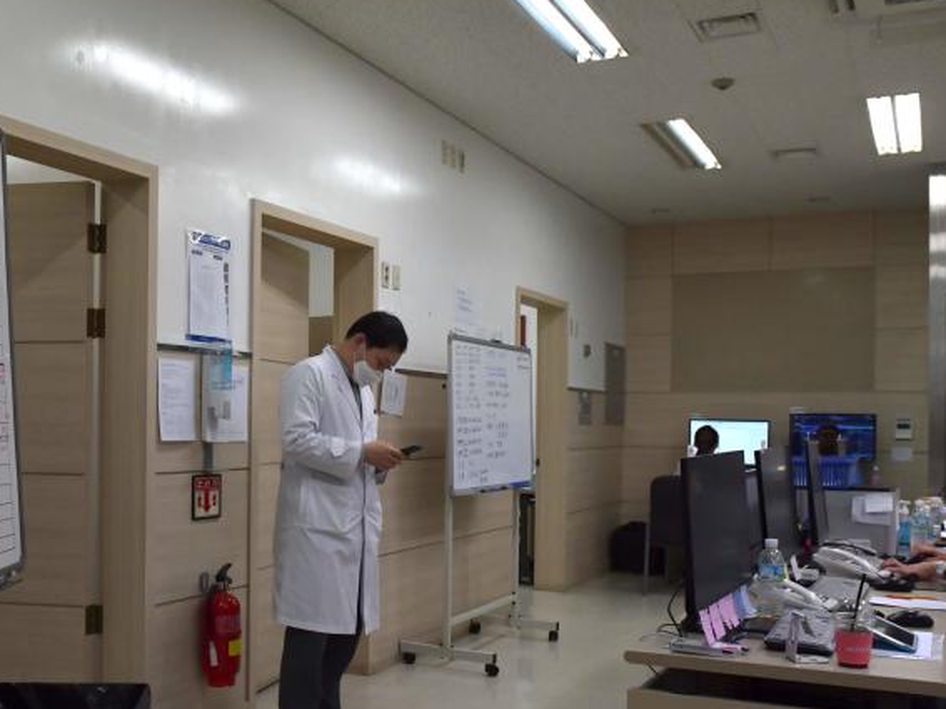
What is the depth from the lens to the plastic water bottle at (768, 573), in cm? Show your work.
Edges: (777, 541), (761, 615)
Actual span parallel to the image plane ≈ 19.6 cm
Span in pixels = √((777 - 761)² + (615 - 541)²) = 76 px
Focal length ≈ 1000 px
Depth = focal length · actual span / span in pixels = 1000 · 19.6 / 76 = 257.9 cm
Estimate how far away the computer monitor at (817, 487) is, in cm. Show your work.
Edges: (811, 439), (819, 545)
Actual span parallel to the image plane ≈ 39.6 cm
Span in pixels = √((819 - 811)² + (545 - 439)²) = 106 px
Depth = focal length · actual span / span in pixels = 1000 · 39.6 / 106 = 373.6 cm
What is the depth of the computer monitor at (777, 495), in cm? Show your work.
Edges: (772, 448), (784, 557)
Actual span parallel to the image plane ≈ 34.4 cm
Span in pixels = √((784 - 772)² + (557 - 448)²) = 110 px
Depth = focal length · actual span / span in pixels = 1000 · 34.4 / 110 = 312.7 cm
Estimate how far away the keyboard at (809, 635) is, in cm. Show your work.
Edges: (764, 636), (835, 642)
Actual span parallel to the image plane ≈ 16.6 cm
Span in pixels = √((835 - 764)² + (642 - 636)²) = 71 px
Depth = focal length · actual span / span in pixels = 1000 · 16.6 / 71 = 233.8 cm
